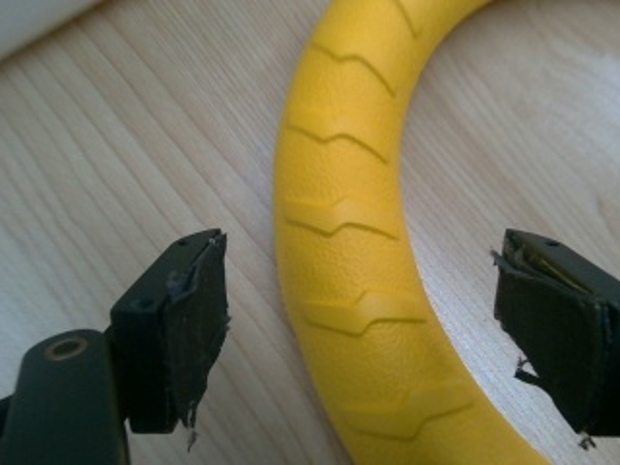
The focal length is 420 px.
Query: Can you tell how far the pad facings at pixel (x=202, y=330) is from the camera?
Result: 84 millimetres
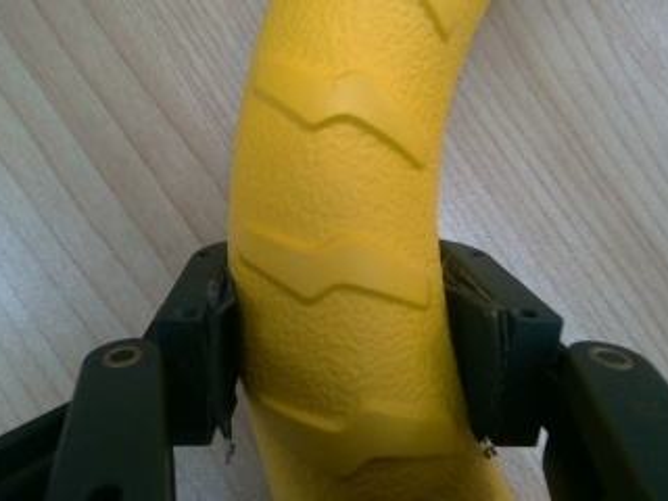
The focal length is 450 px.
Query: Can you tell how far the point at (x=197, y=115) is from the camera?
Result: 110 millimetres
